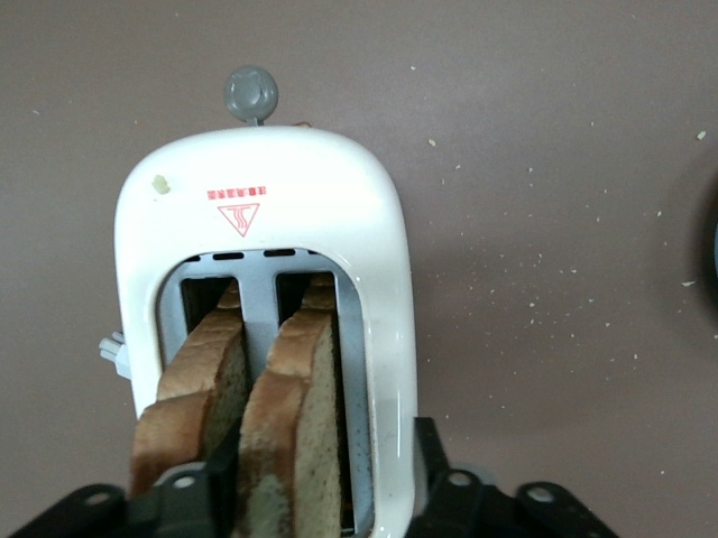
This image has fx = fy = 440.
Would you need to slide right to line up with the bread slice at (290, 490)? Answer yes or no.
No.
